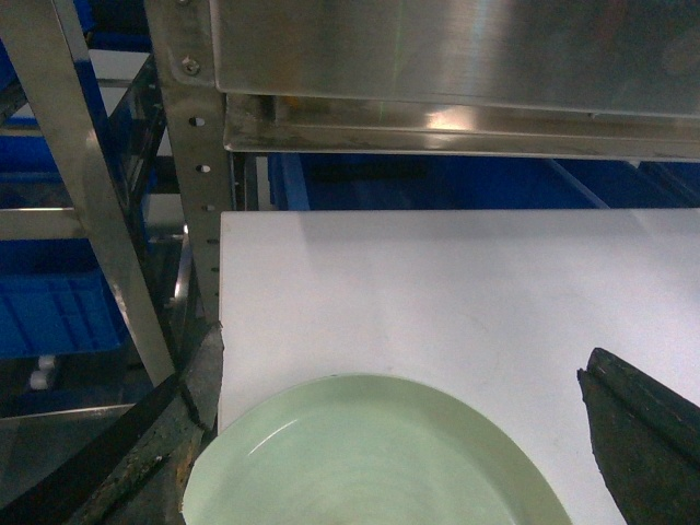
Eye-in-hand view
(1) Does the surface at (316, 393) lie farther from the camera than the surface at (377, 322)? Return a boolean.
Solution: false
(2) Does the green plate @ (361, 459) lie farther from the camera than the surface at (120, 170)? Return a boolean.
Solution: false
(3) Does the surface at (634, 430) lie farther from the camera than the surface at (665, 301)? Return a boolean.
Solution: false
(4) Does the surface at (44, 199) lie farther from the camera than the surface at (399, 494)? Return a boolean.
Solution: true
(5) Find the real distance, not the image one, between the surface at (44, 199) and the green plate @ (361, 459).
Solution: roughly 35.7 centimeters
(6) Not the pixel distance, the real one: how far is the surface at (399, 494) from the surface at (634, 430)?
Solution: roughly 16.1 centimeters
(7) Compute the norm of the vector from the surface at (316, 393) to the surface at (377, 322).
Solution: roughly 7.7 centimeters
